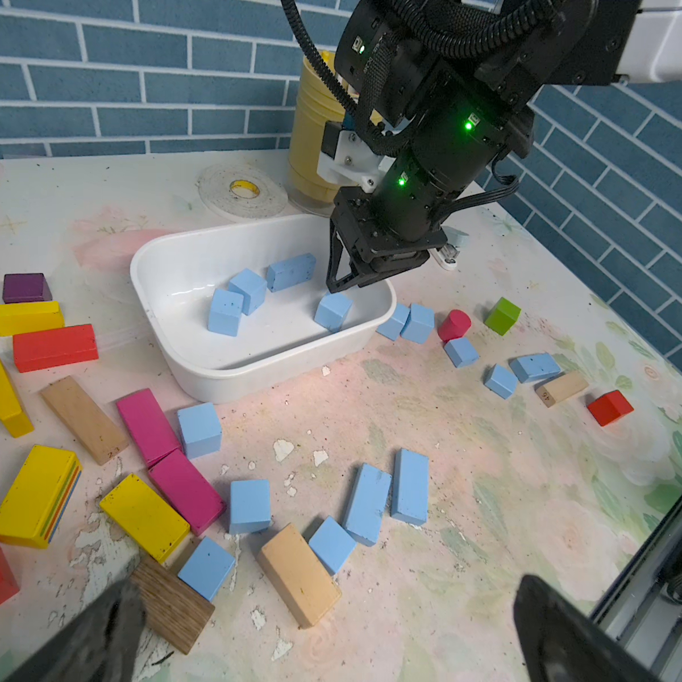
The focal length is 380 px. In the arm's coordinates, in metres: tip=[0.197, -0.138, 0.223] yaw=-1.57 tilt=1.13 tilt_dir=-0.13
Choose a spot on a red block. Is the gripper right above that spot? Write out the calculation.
Red block: pixel (55, 347)
Where the gripper would land: (240, 640)
Error right in the image: about -0.183 m
Error up in the image: about 0.191 m
Image right, in the arm's axes = (cos(yaw), sin(yaw)) = (cos(-1.57), sin(-1.57)) = (0.001, -1.000)
Image up, in the arm's axes = (-sin(yaw), cos(yaw)) = (1.000, 0.001)
Move = error right * image right + error up * image up = -0.183 * (0.001, -1.000) + 0.191 * (1.000, 0.001) = (0.191, 0.183) m
Target = tip + move = (0.197, -0.138) + (0.191, 0.183) = (0.388, 0.045) m
Distance to move = sqrt(0.191^2 + 0.183^2) = 0.265 m
Lined up (within 0.02 m)? 0.265 >= 0.02, so no
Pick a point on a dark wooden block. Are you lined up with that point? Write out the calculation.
Dark wooden block: pixel (171, 603)
Where the gripper would land: (240, 640)
Error right in the image: about -0.049 m
Error up in the image: about 0.017 m
Image right, in the arm's axes = (cos(yaw), sin(yaw)) = (cos(-1.57), sin(-1.57)) = (0.001, -1.000)
Image up, in the arm's axes = (-sin(yaw), cos(yaw)) = (1.000, 0.001)
Move = error right * image right + error up * image up = -0.049 * (0.001, -1.000) + 0.017 * (1.000, 0.001) = (0.017, 0.049) m
Target = tip + move = (0.197, -0.138) + (0.017, 0.049) = (0.214, -0.089) m
Distance to move = sqrt(0.017^2 + 0.049^2) = 0.052 m
Lined up (within 0.02 m)? 0.052 >= 0.02, so no
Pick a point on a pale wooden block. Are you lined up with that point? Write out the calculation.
Pale wooden block: pixel (301, 576)
Where the gripper would land: (240, 640)
Error right in the image: about 0.034 m
Error up in the image: about 0.033 m
Image right, in the arm's axes = (cos(yaw), sin(yaw)) = (cos(-1.57), sin(-1.57)) = (0.001, -1.000)
Image up, in the arm's axes = (-sin(yaw), cos(yaw)) = (1.000, 0.001)
Move = error right * image right + error up * image up = 0.034 * (0.001, -1.000) + 0.033 * (1.000, 0.001) = (0.033, -0.034) m
Target = tip + move = (0.197, -0.138) + (0.033, -0.034) = (0.230, -0.172) m
Distance to move = sqrt(0.033^2 + (-0.034)^2) = 0.047 m
Lined up (within 0.02 m)? 0.047 >= 0.02, so no
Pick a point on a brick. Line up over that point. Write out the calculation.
Brick: pixel (291, 271)
Where the gripper would land: (240, 640)
Error right in the image: about 0.011 m
Error up in the image: about 0.323 m
Image right, in the arm's axes = (cos(yaw), sin(yaw)) = (cos(-1.57), sin(-1.57)) = (0.001, -1.000)
Image up, in the arm's axes = (-sin(yaw), cos(yaw)) = (1.000, 0.001)
Move = error right * image right + error up * image up = 0.011 * (0.001, -1.000) + 0.323 * (1.000, 0.001) = (0.323, -0.011) m
Target = tip + move = (0.197, -0.138) + (0.323, -0.011) = (0.520, -0.149) m
Distance to move = sqrt(0.323^2 + (-0.011)^2) = 0.323 m
Lined up before the move (within 0.02 m)? 0.323 >= 0.02, so no
